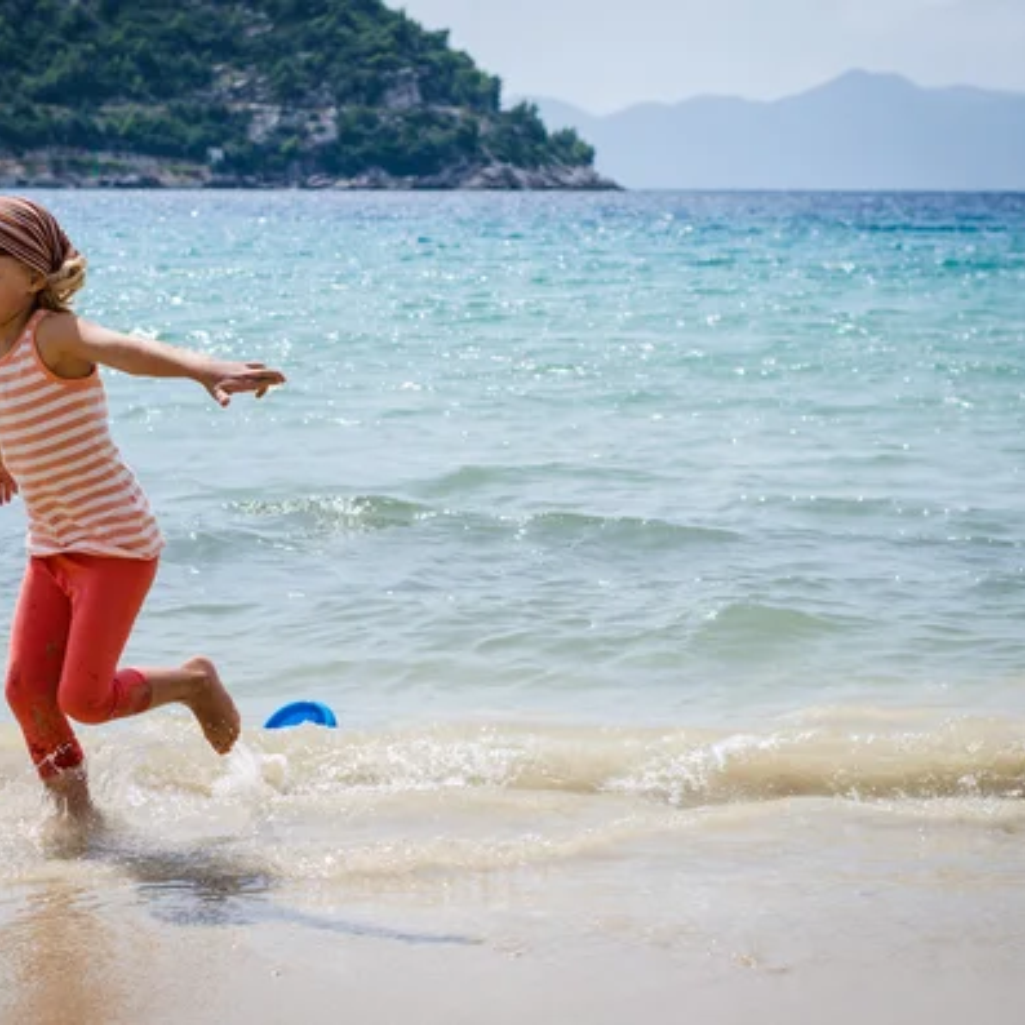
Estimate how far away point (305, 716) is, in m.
5.39
